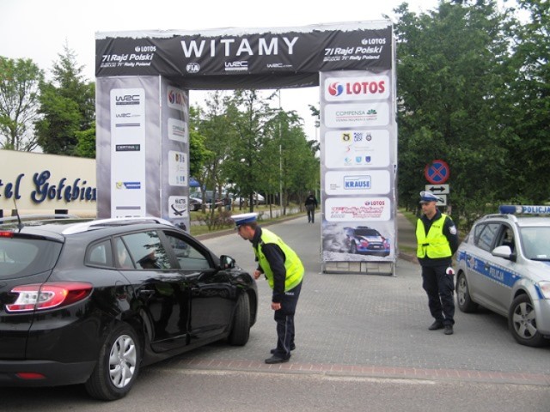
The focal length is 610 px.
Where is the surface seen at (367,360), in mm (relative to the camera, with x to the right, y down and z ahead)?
(991, 1664, 6496)

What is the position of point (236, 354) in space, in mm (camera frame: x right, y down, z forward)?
(-425, 1657, 6730)

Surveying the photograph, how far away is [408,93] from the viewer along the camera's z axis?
825 inches

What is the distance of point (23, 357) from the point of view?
446 cm

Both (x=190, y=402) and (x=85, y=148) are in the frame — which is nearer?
(x=190, y=402)

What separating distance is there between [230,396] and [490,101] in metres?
17.6

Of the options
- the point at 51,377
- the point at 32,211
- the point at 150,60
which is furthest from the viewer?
the point at 32,211

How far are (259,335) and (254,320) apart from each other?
13.8 inches

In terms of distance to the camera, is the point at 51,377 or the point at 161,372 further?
the point at 161,372

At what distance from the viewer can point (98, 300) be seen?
4781 mm

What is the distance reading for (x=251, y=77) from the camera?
14.5 m

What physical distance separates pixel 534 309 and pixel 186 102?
11.1m

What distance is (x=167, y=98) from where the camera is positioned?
14617 millimetres

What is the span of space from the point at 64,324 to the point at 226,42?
10442mm

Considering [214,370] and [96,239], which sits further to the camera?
[214,370]

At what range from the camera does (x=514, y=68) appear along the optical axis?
1933 cm

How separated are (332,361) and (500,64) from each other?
652 inches

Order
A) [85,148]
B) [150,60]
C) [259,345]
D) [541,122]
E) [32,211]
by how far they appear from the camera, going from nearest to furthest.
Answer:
[259,345]
[150,60]
[541,122]
[32,211]
[85,148]

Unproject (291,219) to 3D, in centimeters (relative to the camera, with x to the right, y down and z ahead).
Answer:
(116, 92, 4191)

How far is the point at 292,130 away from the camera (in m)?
39.5

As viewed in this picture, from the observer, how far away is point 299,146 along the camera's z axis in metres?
43.9

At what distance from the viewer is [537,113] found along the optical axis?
61.3 ft

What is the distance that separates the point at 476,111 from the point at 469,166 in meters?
2.12
